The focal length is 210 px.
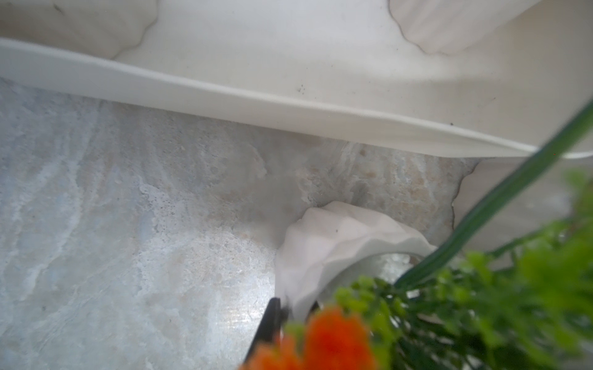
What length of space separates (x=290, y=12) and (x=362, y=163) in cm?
11.4

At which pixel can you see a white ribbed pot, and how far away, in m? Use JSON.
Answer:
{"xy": [337, 244], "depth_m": 0.091}

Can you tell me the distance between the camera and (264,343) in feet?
0.218

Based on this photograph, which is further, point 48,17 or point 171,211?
point 171,211

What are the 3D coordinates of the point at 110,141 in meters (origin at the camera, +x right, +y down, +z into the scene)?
(-0.123, -0.029, 0.140)

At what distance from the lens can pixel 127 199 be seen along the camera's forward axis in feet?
0.470

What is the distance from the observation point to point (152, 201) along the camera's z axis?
0.145m

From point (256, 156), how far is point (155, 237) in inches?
3.52

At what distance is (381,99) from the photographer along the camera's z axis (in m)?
0.159

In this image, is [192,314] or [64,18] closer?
[64,18]

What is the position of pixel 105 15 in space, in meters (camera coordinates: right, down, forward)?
(-0.098, -0.085, 0.109)

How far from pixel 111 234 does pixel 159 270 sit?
39 millimetres

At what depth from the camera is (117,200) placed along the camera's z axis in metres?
0.143

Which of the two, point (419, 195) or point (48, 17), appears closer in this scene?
point (48, 17)

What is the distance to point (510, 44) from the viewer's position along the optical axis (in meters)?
0.171

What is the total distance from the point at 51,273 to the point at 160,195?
0.283 ft

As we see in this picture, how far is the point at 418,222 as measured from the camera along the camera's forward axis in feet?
0.561

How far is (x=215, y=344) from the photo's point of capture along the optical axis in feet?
0.514
